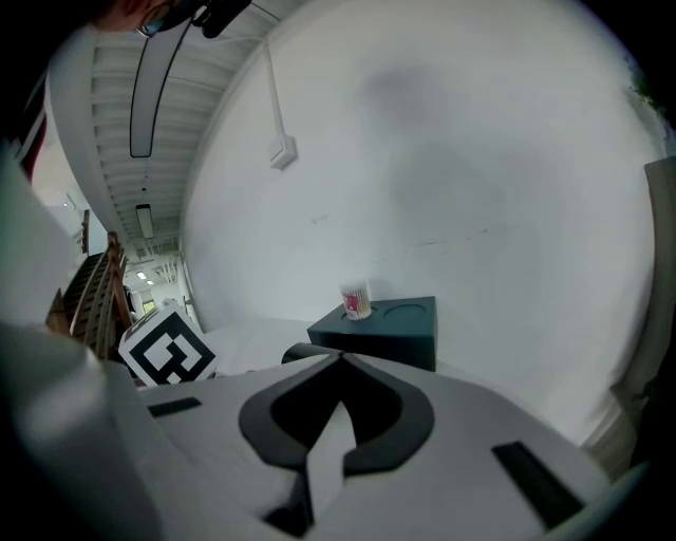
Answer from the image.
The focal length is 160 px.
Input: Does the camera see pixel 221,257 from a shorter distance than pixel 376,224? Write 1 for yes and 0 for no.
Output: 0
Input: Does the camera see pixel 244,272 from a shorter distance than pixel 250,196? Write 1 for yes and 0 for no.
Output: 0
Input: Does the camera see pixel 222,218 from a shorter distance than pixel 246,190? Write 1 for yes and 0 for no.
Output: 0
